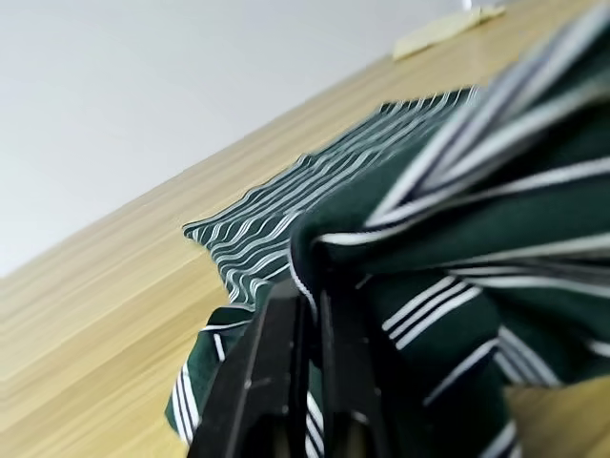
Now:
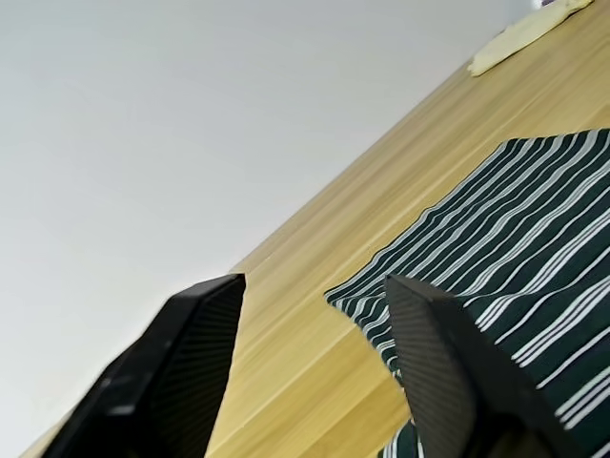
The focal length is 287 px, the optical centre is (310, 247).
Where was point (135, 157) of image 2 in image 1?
out of view
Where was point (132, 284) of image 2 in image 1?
out of view
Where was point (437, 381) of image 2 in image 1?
on the gripper
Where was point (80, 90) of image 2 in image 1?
out of view
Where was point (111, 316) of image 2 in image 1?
out of view
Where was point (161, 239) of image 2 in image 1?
out of view
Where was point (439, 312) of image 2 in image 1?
on the gripper
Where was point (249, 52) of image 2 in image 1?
out of view
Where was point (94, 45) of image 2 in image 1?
out of view
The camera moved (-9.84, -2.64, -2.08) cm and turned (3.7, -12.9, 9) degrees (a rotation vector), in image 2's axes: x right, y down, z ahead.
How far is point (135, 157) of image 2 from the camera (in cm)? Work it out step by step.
Match in image 1: out of view, so can't triangulate
Depth by eye ≈ 56.6 cm
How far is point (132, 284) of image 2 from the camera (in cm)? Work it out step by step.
Match in image 1: out of view, so can't triangulate
Depth by eye ≈ 63.4 cm
